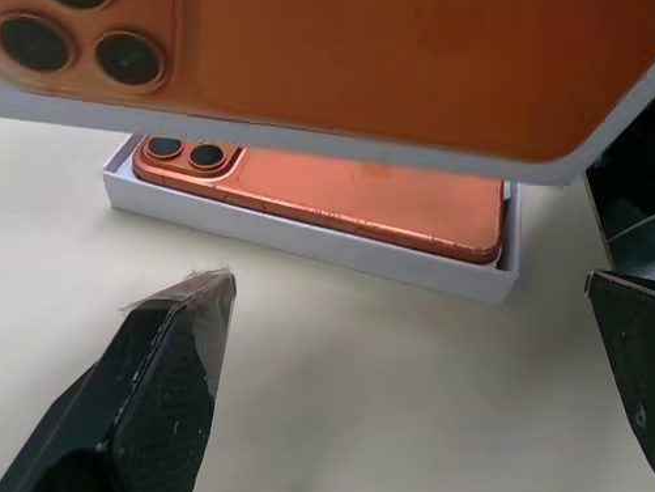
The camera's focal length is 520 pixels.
Q: Depth order question: does pixel 164,399 come after pixel 394,276 going away from the camera? Return a boolean.
A: false
Q: If I'm looking through this camera, how far away is pixel 653,321? I need it in inches. Roughly is fine.
A: 3in
Q: I want to know how far pixel 173,227 is from the camera. I need it in inches. Roughly is fine.
A: 9in
Q: what is distance of pixel 119,49 to the camera
I need it in inches. Roughly is fine.
A: 4in
